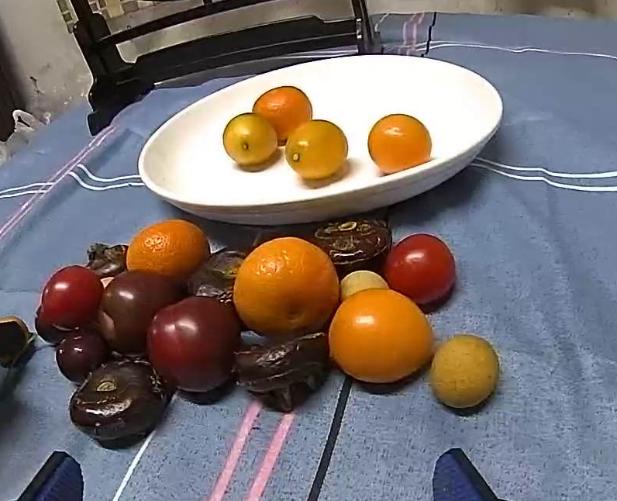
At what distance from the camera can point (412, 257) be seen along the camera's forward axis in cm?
19.9

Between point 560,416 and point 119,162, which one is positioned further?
point 119,162

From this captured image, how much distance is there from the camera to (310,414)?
6.79 inches

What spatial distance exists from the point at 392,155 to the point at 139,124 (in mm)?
325

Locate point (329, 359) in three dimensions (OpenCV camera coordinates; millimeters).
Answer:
(9, 42, 182)

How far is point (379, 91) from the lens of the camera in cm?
39.0

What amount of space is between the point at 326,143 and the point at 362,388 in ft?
0.506

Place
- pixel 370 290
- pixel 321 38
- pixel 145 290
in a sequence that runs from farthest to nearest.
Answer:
pixel 321 38 → pixel 145 290 → pixel 370 290

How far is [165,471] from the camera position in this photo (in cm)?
16.1

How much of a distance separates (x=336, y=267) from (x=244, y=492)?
107mm

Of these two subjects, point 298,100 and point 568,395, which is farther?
point 298,100

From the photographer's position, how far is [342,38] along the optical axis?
1.640ft

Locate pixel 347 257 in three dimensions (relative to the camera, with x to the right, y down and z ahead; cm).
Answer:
(1.8, 0.3, 21.5)

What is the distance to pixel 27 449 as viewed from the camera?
17.8cm

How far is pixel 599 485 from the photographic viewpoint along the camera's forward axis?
0.398 ft

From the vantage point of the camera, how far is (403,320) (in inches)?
6.58

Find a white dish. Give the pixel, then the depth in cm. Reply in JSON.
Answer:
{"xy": [457, 107], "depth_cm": 33.0}

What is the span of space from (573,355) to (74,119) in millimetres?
673
